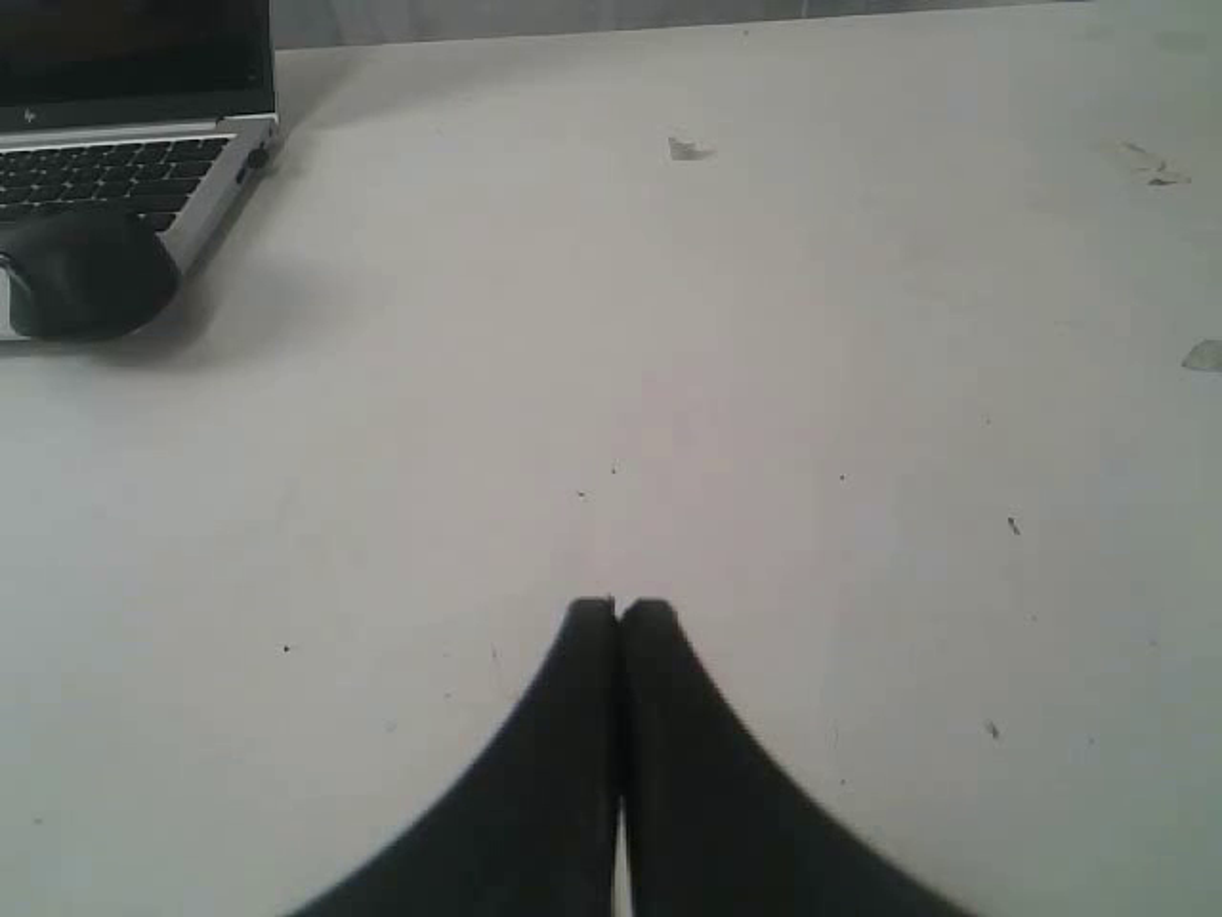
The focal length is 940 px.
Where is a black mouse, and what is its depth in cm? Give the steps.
Pixel: (96, 276)
Opposite edges: (85, 213), (96, 338)
Apparent size = √((96 - 85)² + (338 - 213)²) = 125 px
True size ≈ 5.1 cm
Depth = focal length × true size / apparent size = 940 × 5.1 / 125 = 38.4 cm
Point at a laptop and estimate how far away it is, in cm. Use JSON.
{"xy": [138, 104], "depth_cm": 54.7}
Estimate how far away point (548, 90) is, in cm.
60.3
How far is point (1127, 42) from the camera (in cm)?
59.1
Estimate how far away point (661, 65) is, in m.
0.620
